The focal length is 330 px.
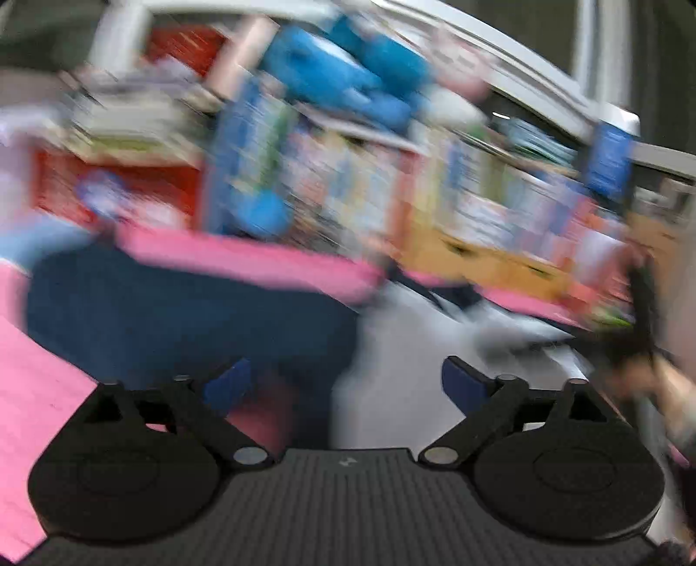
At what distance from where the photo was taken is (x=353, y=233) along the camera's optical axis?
597 mm

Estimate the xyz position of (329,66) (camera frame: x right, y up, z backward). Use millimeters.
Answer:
(-27, 353, -450)

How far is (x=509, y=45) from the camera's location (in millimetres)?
576

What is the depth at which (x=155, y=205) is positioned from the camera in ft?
1.475

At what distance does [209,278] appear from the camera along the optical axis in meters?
0.336

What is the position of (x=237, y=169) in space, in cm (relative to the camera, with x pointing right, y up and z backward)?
(-17.3, 17.7, -47.3)

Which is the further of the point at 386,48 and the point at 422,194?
the point at 422,194

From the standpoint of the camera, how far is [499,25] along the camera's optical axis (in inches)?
25.54

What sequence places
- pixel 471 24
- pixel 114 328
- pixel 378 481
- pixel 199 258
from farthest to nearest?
pixel 471 24 → pixel 199 258 → pixel 114 328 → pixel 378 481

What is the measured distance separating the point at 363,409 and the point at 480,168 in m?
0.578

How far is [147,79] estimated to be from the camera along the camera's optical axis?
34.2 cm

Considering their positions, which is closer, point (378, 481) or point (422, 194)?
point (378, 481)

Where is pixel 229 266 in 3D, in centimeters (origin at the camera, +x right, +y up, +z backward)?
(-16.9, 2.1, -44.4)

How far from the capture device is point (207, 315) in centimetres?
28.8

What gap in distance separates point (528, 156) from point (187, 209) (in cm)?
71.1

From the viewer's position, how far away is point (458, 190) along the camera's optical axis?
0.629 meters

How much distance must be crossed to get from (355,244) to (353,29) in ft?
1.301

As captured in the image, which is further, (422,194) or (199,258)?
(422,194)

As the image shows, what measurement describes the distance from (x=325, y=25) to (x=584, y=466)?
664 millimetres

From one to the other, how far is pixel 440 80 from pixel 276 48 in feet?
1.127

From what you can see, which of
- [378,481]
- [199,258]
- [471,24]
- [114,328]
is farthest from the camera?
[471,24]

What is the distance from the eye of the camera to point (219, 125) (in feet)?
1.434

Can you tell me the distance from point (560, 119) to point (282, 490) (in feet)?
3.407
